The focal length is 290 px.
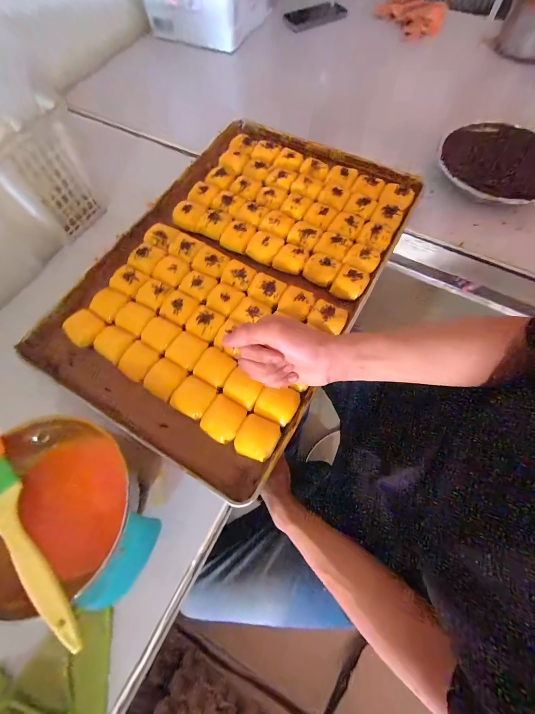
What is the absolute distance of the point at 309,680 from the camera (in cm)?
83.1

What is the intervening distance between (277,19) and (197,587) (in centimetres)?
123.6

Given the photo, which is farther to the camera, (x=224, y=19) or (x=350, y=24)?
(x=350, y=24)

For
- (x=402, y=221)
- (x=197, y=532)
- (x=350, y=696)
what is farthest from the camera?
(x=350, y=696)

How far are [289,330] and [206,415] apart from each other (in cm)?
16.6

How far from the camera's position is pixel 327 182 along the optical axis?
0.510 meters

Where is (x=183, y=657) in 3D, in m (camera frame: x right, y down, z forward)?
(-0.208, 0.744, 0.728)

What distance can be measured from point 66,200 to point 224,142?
0.997 ft

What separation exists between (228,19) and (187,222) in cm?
60.1

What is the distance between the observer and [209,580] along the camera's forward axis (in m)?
0.448

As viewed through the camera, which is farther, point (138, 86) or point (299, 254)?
point (138, 86)

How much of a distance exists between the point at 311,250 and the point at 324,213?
76 millimetres

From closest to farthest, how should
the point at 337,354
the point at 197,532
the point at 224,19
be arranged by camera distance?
the point at 337,354 < the point at 197,532 < the point at 224,19

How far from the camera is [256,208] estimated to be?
490mm

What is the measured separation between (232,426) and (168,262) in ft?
0.896

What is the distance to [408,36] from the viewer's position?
0.769m

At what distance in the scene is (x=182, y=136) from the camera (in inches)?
34.04

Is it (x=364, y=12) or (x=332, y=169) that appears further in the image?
(x=364, y=12)

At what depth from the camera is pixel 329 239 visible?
0.465m

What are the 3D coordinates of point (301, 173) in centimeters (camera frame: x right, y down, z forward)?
(6.0, -32.6, 52.3)

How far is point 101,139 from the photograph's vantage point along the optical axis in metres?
0.625

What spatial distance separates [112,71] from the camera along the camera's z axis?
0.747 m

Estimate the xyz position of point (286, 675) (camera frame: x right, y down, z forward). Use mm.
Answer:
(53, 880, 812)
